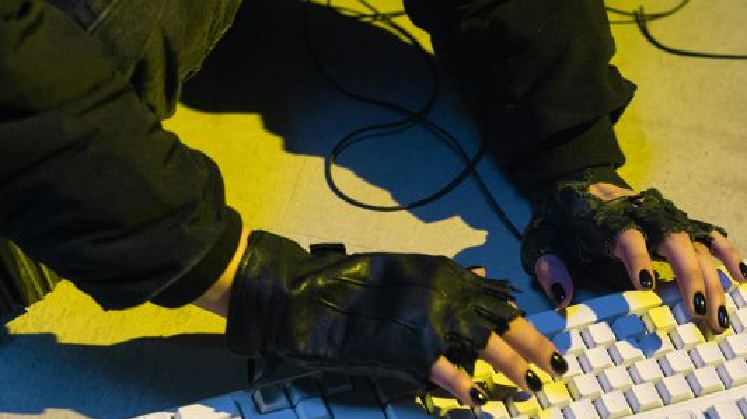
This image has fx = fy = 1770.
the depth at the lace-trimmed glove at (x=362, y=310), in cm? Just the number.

96.8

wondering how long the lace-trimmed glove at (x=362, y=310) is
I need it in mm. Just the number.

155

